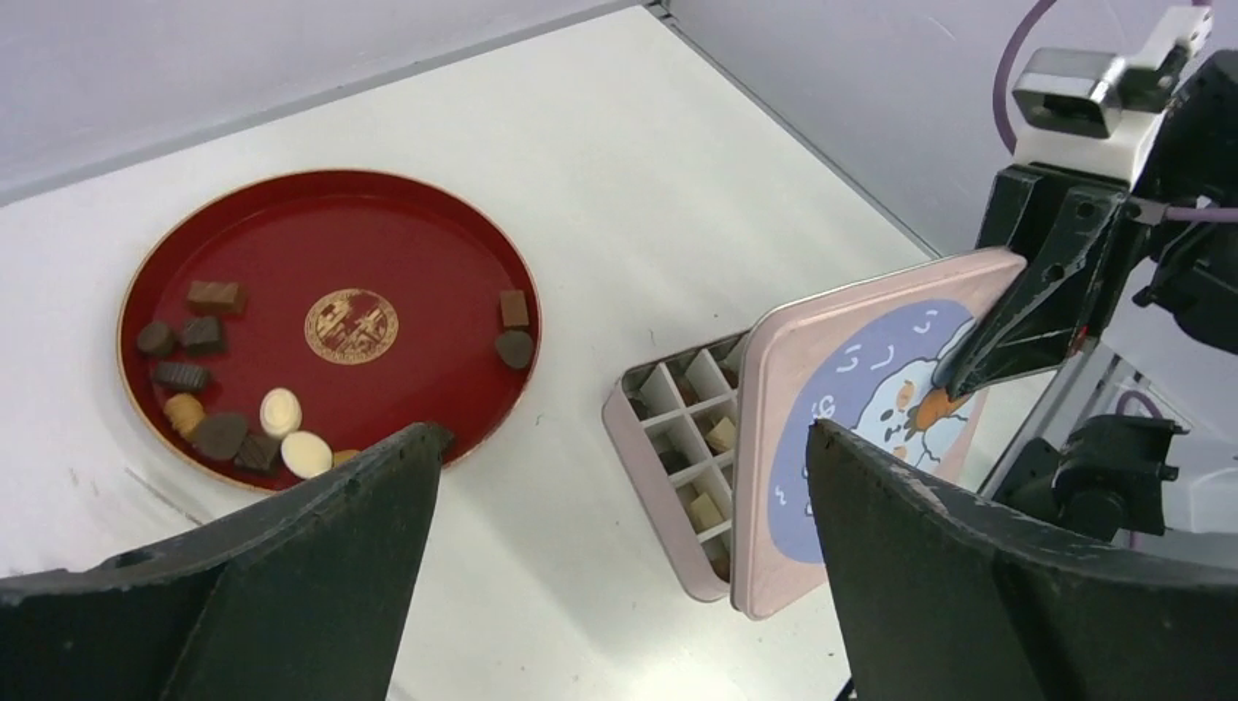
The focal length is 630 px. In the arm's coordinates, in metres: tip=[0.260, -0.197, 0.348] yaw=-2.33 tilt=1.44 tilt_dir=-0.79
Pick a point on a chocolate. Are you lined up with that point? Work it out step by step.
Chocolate: at (178, 376)
Where the gripper would land if lowered straight down: (512, 636)
Error right in the image: about -0.247 m
Error up in the image: about 0.157 m
Image right, in the arm's axes = (cos(yaw), sin(yaw)) = (cos(-2.33), sin(-2.33)) = (-0.688, -0.725)
Image up, in the arm's axes = (-sin(yaw), cos(yaw)) = (0.725, -0.688)
Move = error right * image right + error up * image up = -0.247 * (-0.688, -0.725) + 0.157 * (0.725, -0.688) = (0.284, 0.071) m
Goal = tip + move = (0.260, -0.197) + (0.284, 0.071) = (0.544, -0.126) m
Length of the move = sqrt(0.284^2 + 0.071^2) = 0.293 m
Lined up (within 0.02 m)? 0.293 >= 0.02, so no
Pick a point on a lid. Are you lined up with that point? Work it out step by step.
Lid: at (844, 351)
Where the gripper would land if lowered straight down: (512, 636)
Error right in the image: about 0.123 m
Error up in the image: about 0.088 m
Image right, in the arm's axes = (cos(yaw), sin(yaw)) = (cos(-2.33), sin(-2.33)) = (-0.688, -0.725)
Image up, in the arm's axes = (-sin(yaw), cos(yaw)) = (0.725, -0.688)
Move = error right * image right + error up * image up = 0.123 * (-0.688, -0.725) + 0.088 * (0.725, -0.688) = (-0.021, -0.150) m
Goal = tip + move = (0.260, -0.197) + (-0.021, -0.150) = (0.239, -0.347) m
Length of the move = sqrt((-0.021)^2 + (-0.150)^2) = 0.151 m
Lined up (within 0.02 m)? 0.151 >= 0.02, so no
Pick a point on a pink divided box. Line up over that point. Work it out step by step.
Pink divided box: at (711, 409)
Where the gripper would land if lowered straight down: (512, 636)
Error right in the image: about 0.141 m
Error up in the image: about 0.165 m
Image right, in the arm's axes = (cos(yaw), sin(yaw)) = (cos(-2.33), sin(-2.33)) = (-0.688, -0.725)
Image up, in the arm's axes = (-sin(yaw), cos(yaw)) = (0.725, -0.688)
Move = error right * image right + error up * image up = 0.141 * (-0.688, -0.725) + 0.165 * (0.725, -0.688) = (0.023, -0.216) m
Goal = tip + move = (0.260, -0.197) + (0.023, -0.216) = (0.283, -0.413) m
Length of the move = sqrt(0.023^2 + (-0.216)^2) = 0.217 m
Lined up before moving (within 0.02 m)? 0.217 >= 0.02, so no
